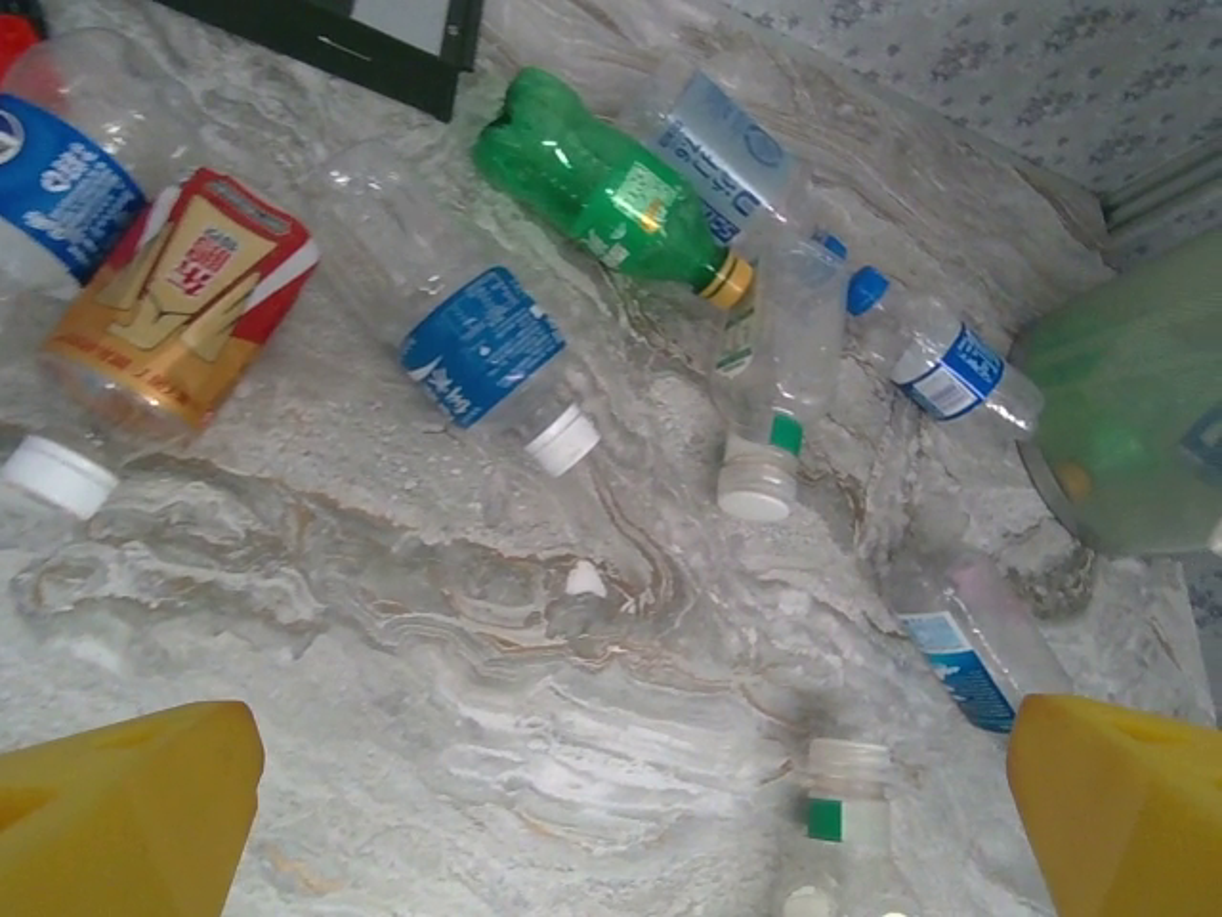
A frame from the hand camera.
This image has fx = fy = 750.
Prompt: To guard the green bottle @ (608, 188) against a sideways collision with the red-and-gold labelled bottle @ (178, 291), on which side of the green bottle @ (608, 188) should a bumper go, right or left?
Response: left

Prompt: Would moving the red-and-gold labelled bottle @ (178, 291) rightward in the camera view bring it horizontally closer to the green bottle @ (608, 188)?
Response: yes

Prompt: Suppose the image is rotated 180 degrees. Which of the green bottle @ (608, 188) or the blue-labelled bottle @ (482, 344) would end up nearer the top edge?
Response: the blue-labelled bottle

